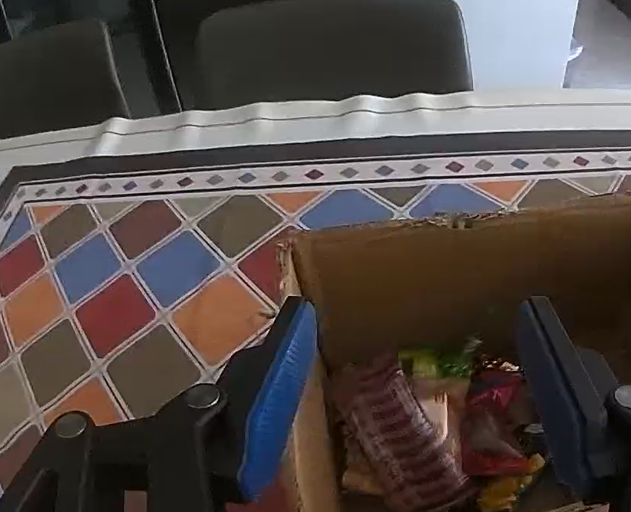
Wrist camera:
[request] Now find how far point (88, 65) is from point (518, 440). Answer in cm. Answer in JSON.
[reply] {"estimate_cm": 78.2}
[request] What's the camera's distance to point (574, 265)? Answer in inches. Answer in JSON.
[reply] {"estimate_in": 9.8}
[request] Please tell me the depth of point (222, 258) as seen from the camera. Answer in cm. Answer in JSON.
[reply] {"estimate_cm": 43.1}
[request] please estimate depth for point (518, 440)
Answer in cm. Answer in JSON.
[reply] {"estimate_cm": 25.1}
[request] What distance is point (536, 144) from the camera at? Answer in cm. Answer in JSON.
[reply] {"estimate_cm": 47.8}
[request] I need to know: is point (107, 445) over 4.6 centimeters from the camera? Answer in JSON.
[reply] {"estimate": true}
